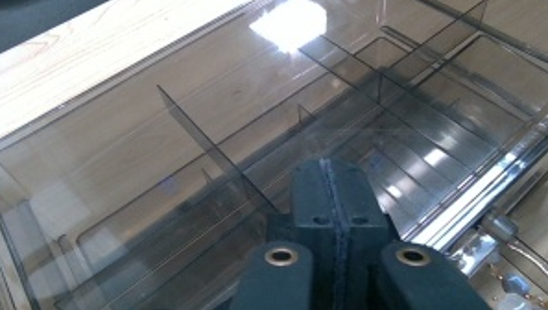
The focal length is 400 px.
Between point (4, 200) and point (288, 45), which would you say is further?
point (288, 45)

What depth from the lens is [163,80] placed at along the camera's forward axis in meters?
0.174

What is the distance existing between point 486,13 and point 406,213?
0.107 m

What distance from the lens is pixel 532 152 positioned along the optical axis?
0.117m

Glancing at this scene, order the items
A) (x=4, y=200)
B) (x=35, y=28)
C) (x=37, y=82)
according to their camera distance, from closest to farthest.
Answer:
(x=4, y=200), (x=37, y=82), (x=35, y=28)

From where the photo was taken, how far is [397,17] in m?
0.240

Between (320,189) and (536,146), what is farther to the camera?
(536,146)

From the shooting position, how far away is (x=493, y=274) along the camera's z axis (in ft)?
0.647

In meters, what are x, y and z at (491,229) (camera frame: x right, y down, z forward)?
(0.058, 0.020, 0.105)

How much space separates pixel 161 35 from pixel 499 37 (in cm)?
25.6

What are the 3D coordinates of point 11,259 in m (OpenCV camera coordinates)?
(-0.079, 0.031, 0.120)

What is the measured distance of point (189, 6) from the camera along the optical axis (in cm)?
36.1

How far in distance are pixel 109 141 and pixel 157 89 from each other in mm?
30

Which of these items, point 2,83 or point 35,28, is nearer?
point 2,83

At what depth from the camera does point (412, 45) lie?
24.4 centimetres

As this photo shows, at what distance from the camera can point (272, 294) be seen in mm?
62

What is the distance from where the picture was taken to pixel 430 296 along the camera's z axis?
60 millimetres

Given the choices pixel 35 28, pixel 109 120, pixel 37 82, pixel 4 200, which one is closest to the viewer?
pixel 4 200

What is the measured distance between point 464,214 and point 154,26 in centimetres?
31.9

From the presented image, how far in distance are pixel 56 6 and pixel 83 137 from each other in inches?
61.17

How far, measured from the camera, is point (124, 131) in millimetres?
175

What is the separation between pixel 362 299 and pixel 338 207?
2.0cm

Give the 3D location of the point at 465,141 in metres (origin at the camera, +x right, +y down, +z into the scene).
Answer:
(0.117, -0.008, 0.241)
